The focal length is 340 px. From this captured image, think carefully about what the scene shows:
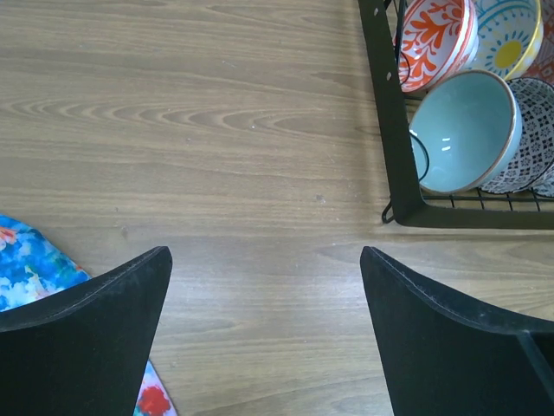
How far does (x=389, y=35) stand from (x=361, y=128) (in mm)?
101

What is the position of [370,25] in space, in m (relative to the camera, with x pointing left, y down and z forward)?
(-0.108, -0.221, 0.399)

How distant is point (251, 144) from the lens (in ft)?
1.198

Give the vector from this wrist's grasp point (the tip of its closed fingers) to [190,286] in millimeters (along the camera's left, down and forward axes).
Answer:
(74, 48, 155)

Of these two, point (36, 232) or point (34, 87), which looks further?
point (34, 87)

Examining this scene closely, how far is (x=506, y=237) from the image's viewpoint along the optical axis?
14.91 inches

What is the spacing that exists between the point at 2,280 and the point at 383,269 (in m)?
0.272

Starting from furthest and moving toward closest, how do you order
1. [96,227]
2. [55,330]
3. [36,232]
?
[96,227] > [36,232] > [55,330]

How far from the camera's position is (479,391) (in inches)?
2.52

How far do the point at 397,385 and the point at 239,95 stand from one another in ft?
1.132

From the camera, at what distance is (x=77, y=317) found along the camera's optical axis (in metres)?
0.082

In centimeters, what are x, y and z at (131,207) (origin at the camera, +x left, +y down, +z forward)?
(14.0, -0.4, 32.0)

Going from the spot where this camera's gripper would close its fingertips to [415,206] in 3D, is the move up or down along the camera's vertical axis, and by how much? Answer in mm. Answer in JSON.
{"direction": "up", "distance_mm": 24}

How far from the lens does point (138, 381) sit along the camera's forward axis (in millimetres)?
118

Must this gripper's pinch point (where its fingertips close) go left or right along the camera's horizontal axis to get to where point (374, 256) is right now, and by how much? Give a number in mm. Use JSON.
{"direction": "right", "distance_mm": 43}

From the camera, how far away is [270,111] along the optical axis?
38.4 cm

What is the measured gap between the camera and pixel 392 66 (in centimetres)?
34.5

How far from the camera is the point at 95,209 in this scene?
313mm

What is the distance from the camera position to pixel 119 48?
0.380 m

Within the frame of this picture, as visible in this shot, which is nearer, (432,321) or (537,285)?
(432,321)

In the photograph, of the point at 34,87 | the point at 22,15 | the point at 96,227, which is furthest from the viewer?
the point at 22,15

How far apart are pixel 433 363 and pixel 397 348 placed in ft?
0.083

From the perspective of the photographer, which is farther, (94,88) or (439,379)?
(94,88)

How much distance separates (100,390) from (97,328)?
0.018m

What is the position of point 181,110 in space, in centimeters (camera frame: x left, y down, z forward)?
(10.6, -11.0, 36.5)

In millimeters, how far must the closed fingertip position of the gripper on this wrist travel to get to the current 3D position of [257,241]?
181

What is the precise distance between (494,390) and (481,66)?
1.560ft
